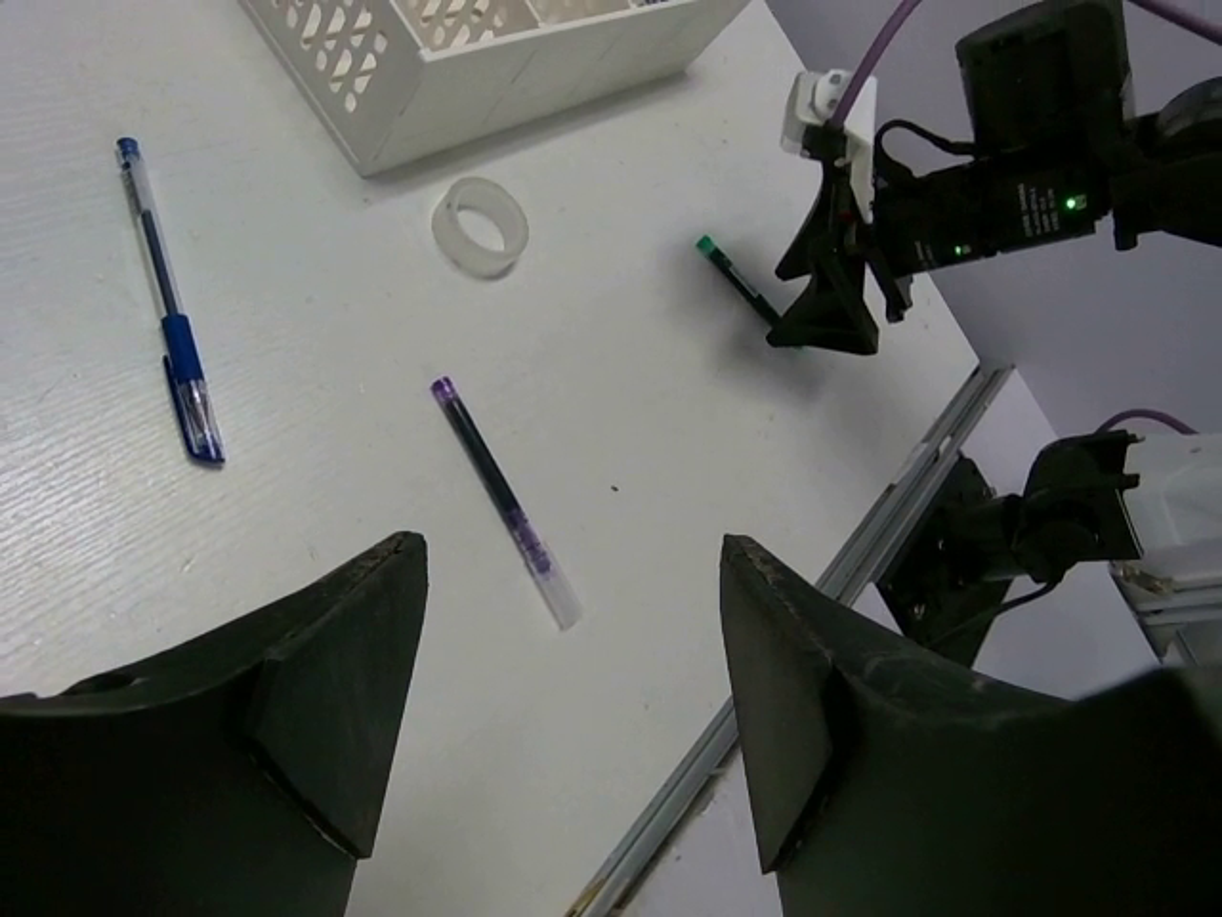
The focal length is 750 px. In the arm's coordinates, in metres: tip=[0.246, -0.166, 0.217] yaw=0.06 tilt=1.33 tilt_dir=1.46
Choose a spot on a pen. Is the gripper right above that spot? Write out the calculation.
Pen: pixel (184, 371)
Spot straight below the gripper: (290, 664)
Offset right in the image ≈ -0.064 m
Offset up in the image ≈ 0.112 m
Image right, in the arm's axes = (cos(yaw), sin(yaw)) = (cos(0.06), sin(0.06)) = (0.998, 0.060)
Image up, in the arm's axes = (-sin(yaw), cos(yaw)) = (-0.060, 0.998)
Move = offset right × image right + offset up × image up = -0.064 × (0.998, 0.060) + 0.112 × (-0.060, 0.998) = (-0.071, 0.108) m
New position = tip + move = (0.246, -0.166) + (-0.071, 0.108) = (0.175, -0.058) m
Distance to move = √((-0.071)² + 0.108²) = 0.129 m
Lined up (within 0.02 m)? 0.129 ≥ 0.02, so no
